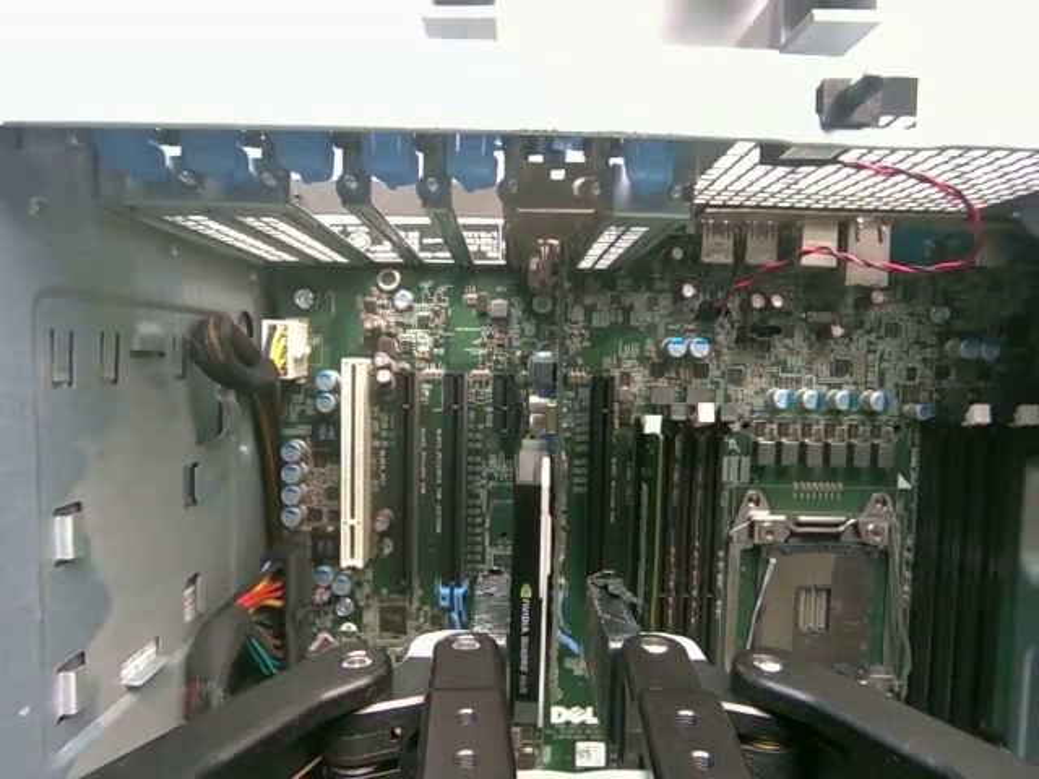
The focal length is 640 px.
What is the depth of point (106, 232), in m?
0.17
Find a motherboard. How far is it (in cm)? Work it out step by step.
Position in the image: (499, 442)
Endpoints: (288, 530), (919, 481)
Size in pixels = √((919 - 288)² + (530 - 481)²) = 633 px
Physical size ≈ 27.4 cm
Distance = focal length · physical size / size in pixels = 640 · 27.4 / 633 = 27.7 cm
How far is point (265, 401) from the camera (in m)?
0.26
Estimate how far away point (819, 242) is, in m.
0.24
